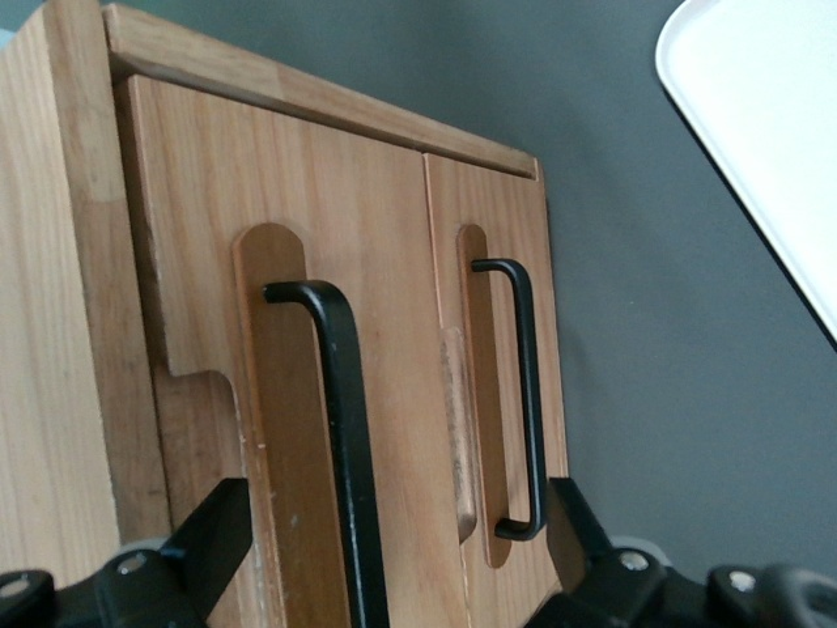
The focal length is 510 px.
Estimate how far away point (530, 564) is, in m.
0.354
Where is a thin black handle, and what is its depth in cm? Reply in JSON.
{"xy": [323, 301], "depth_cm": 16.6}
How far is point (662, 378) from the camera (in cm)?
37.2
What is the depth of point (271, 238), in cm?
18.1
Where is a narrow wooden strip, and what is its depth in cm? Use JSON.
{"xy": [152, 46], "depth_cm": 15.0}
